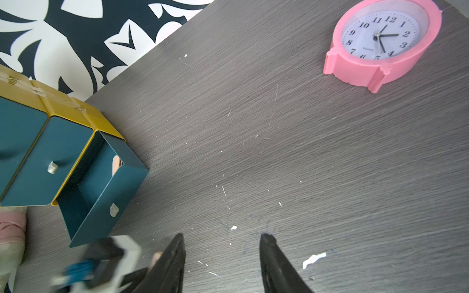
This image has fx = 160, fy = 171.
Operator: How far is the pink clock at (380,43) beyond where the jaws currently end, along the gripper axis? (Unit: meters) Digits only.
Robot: 0.175
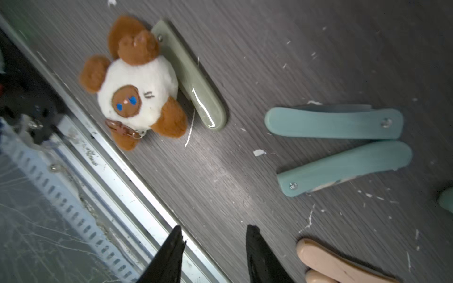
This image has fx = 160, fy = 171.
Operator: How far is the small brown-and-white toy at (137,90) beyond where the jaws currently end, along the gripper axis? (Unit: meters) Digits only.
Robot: 0.061
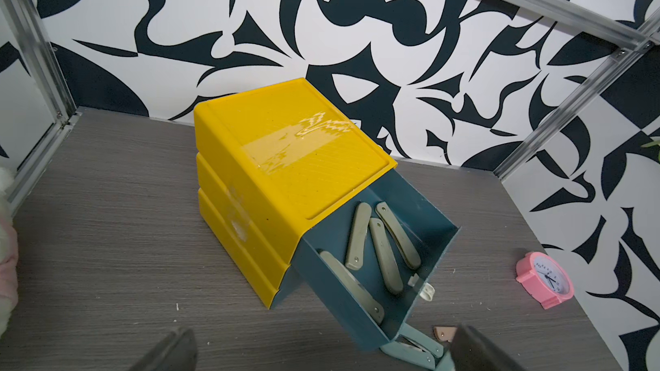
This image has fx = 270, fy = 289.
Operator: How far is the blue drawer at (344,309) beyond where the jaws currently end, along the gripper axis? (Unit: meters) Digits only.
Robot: 0.130
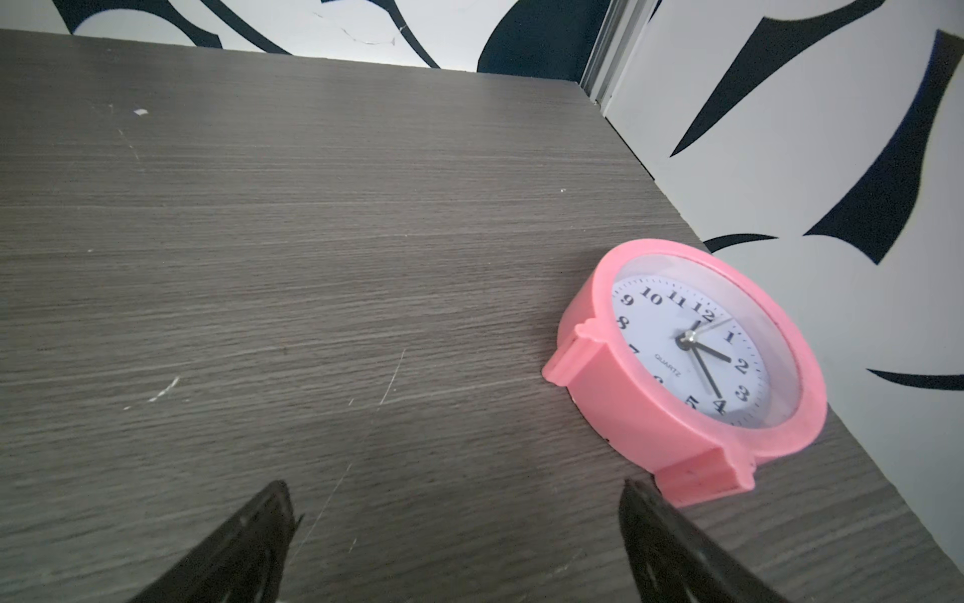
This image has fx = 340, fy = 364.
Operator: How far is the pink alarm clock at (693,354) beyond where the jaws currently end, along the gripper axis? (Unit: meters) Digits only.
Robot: 0.067
